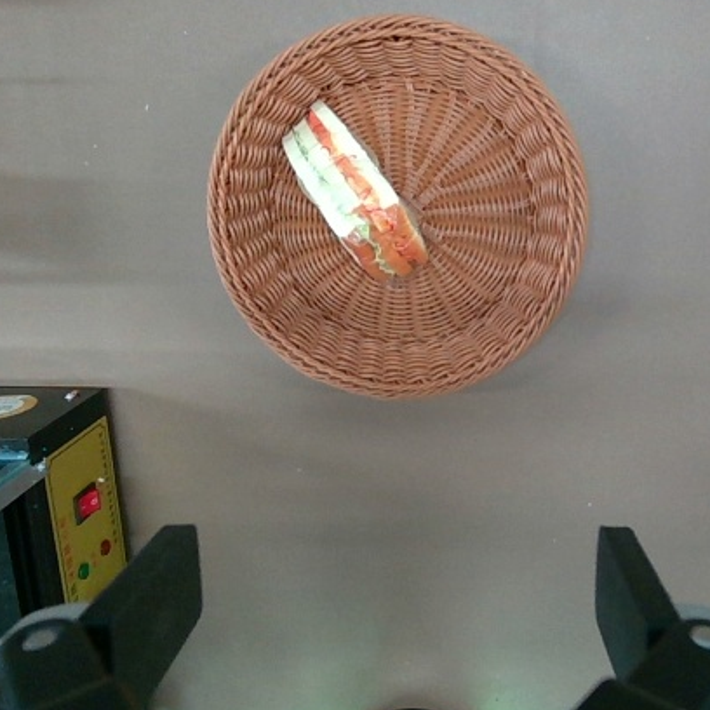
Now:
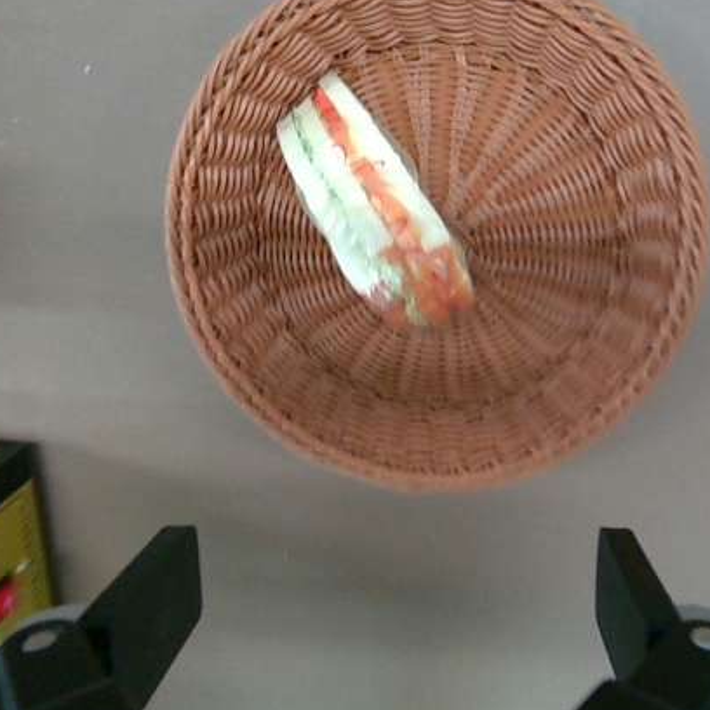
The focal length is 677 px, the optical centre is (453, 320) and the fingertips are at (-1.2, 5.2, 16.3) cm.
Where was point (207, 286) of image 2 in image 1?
[237, 253]
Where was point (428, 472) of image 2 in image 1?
[401, 383]
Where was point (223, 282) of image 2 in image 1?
[248, 252]
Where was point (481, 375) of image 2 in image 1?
[437, 314]
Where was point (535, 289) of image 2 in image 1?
[472, 248]
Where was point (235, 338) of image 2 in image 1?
[258, 291]
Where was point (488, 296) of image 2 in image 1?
[438, 254]
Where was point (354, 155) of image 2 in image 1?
[335, 153]
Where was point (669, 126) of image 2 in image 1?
[551, 124]
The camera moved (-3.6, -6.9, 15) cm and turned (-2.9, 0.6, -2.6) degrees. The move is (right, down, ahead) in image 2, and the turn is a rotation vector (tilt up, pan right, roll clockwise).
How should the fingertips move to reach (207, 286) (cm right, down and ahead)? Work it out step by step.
In image 1: (237, 253)
Lens distortion: small
With the camera's turn undone = (237, 253) rotated by (2.9, -0.6, 2.6) degrees = (232, 208)
Disparity in y = 208 - 286 = -78 px
Pixels from centre = 208 - 320 = -112 px
Depth = (focal length × move down - pixels from centre × move ahead) / disparity = (677 × (-6.9) - (-112) × 15) / (-78) = (-4671.3 - (-1680)) / (-78) = -2991.3 / (-78) = 38.4 cm
Right of the camera = (x - centre x) × depth / focal length = (207 - 453) × 38.4 / 677 = -14.0 cm
Down from the camera = (y - centre y) × depth / focal length = (286 - 320) × 38.4 / 677 = -1.9 cm
Offset = (right, down, depth) - fingertips = (-14.0, -1.9, 38.4) - (-1.2, 5.2, 16.3) = (-12.8, -7.1, 22.1) cm
Between the fingers? no
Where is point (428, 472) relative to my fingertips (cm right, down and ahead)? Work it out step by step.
In image 1: (401, 383)
Lens distortion: small
With the camera's turn undone = (401, 383) rotated by (2.9, -0.6, 2.6) degrees = (392, 346)
Disparity in y = 346 - 472 = -126 px
Pixels from centre = 346 - 320 = 26 px
Depth = (focal length × move down - pixels from centre × move ahead) / disparity = (677 × (-6.9) - 26 × 15) / (-126) = (-4671.3 - 390) / (-126) = -5061.3 / (-126) = 40.2 cm
Right of the camera = (x - centre x) × depth / focal length = (428 - 453) × 40.2 / 677 = -1.5 cm
Down from the camera = (y - centre y) × depth / focal length = (472 - 320) × 40.2 / 677 = 9.0 cm
Offset = (right, down, depth) - fingertips = (-1.5, 9.0, 40.2) - (-1.2, 5.2, 16.3) = (-0.3, 3.8, 23.9) cm
Between the fingers? no
